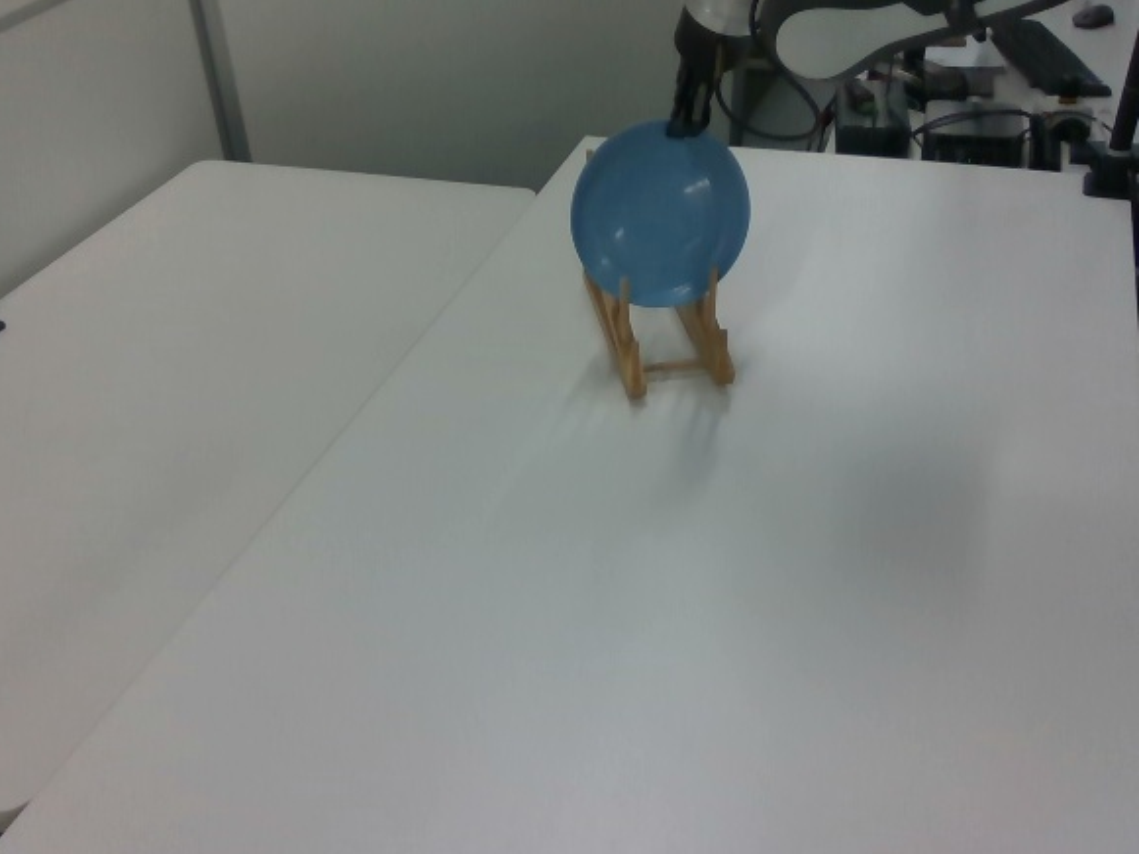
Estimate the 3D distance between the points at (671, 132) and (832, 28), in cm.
33.6
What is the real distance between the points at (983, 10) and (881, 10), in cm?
7.5
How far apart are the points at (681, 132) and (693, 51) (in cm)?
13.0
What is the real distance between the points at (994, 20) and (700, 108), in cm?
32.3
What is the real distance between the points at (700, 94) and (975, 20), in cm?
31.2
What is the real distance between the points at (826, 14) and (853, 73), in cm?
6.5
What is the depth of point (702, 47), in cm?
114.1
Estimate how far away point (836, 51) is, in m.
0.972
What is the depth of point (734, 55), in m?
1.147
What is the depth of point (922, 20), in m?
0.936
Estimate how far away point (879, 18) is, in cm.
94.5
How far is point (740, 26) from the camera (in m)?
1.101
